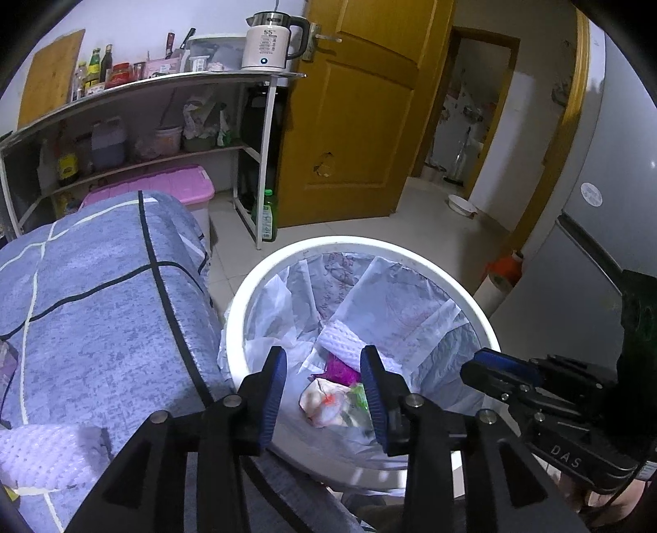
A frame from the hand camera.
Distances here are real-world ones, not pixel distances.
distance from the point at [380, 94] to the point at [439, 226] is roughly one hundred six centimetres
The camera sees the point at [380, 94] at a depth of ninety-one centimetres.
From the viewpoint of this photo, the point at [260, 162] is eighty centimetres away.
The Euclidean distance from the point at [173, 383] to the point at [501, 133] measures two hundred fifty-six centimetres.
